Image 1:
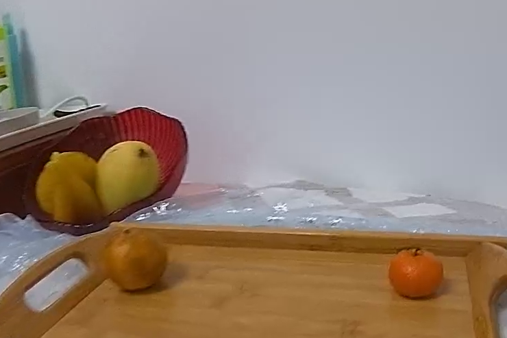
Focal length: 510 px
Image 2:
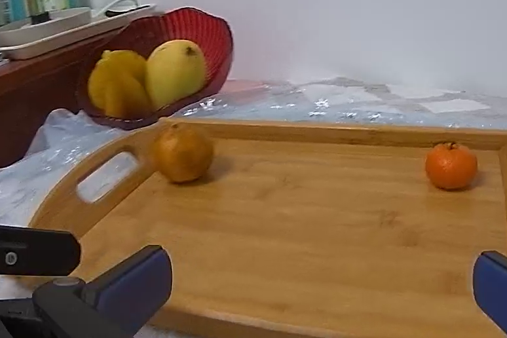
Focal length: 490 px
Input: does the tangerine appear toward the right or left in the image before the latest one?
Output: Right.
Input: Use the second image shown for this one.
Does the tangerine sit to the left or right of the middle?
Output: Right.
